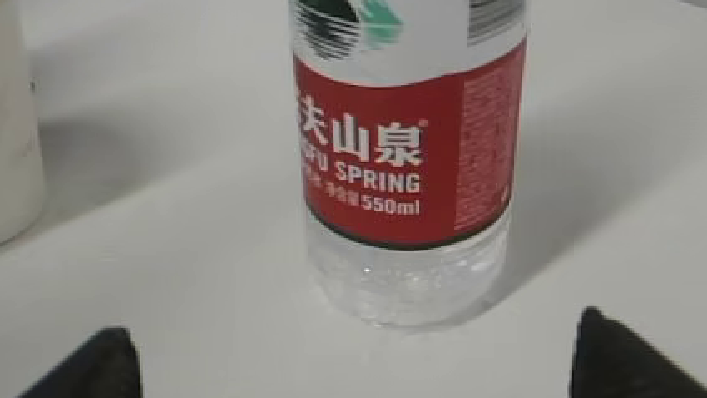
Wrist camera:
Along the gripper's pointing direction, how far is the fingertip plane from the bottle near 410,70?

91 mm

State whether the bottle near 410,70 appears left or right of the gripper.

right

